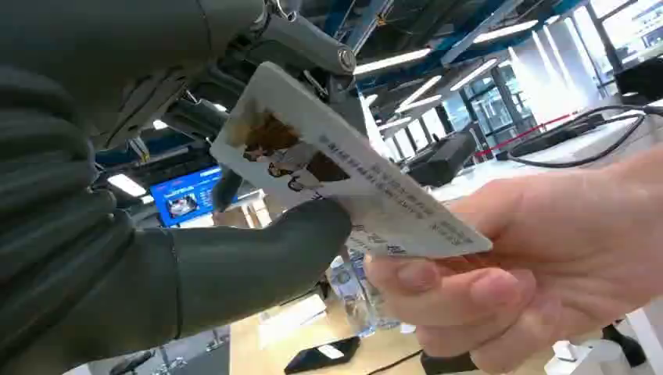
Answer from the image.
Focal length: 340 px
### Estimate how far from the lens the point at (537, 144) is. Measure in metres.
around 0.333 m

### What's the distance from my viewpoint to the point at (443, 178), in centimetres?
around 47.7 cm

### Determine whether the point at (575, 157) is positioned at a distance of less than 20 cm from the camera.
no

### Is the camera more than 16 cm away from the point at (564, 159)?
yes

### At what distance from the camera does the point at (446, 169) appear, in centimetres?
around 46.9 cm

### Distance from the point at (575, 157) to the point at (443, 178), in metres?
around 0.211 m

